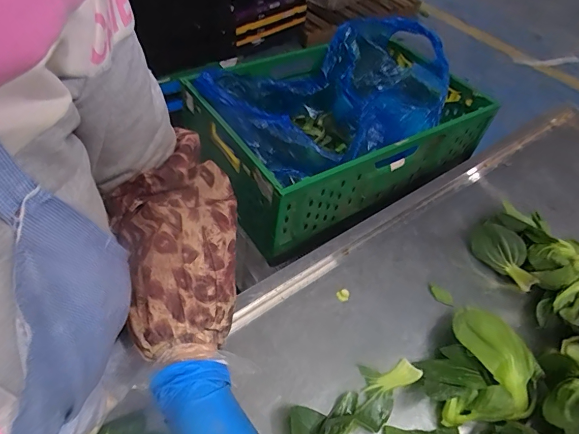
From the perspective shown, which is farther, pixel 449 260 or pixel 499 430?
pixel 449 260

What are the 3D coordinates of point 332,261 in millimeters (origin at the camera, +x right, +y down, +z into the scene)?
(56, 60, 529)

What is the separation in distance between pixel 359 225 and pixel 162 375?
35.0 centimetres

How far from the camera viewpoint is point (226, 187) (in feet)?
1.267

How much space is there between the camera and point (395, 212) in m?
0.582

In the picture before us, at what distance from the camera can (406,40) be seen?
0.938 metres

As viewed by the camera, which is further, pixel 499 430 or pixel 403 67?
pixel 403 67

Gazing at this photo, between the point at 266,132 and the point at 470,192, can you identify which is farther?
the point at 266,132

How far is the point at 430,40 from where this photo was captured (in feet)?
2.914

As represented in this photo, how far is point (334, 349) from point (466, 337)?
14.3cm

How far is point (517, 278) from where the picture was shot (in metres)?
0.545

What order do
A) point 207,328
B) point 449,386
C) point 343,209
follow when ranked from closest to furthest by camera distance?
point 207,328
point 449,386
point 343,209

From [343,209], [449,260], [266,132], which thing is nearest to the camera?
[449,260]

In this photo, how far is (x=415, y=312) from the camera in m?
0.506

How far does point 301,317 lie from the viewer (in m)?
0.475

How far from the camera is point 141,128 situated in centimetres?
28.3

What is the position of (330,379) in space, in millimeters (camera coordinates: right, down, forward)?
(44, 178, 433)

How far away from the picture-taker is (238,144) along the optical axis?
70.8cm

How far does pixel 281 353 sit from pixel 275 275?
9.2 cm

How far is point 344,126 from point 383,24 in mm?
253

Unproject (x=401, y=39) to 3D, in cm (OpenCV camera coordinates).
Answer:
(26.4, -42.2, 94.9)

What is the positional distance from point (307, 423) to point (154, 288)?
0.731 feet

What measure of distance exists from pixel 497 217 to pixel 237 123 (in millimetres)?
466
